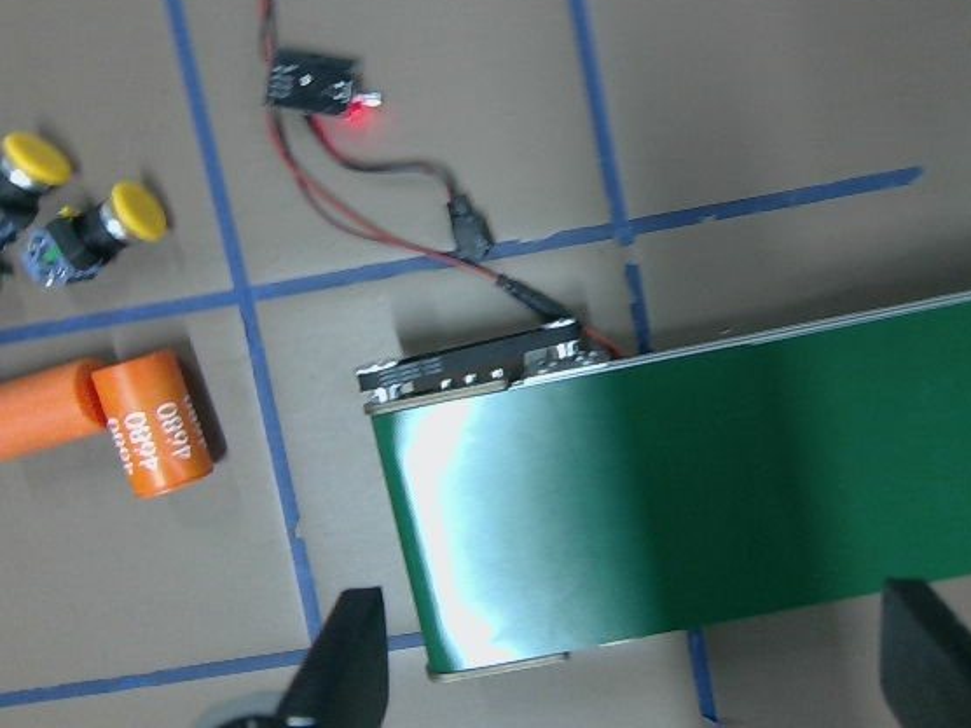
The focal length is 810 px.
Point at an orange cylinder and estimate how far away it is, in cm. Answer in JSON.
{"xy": [145, 397], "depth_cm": 47.6}
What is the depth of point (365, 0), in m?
0.49
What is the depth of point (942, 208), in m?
0.49
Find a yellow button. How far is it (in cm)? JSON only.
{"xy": [137, 208], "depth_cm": 48.0}
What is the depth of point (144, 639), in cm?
53.3
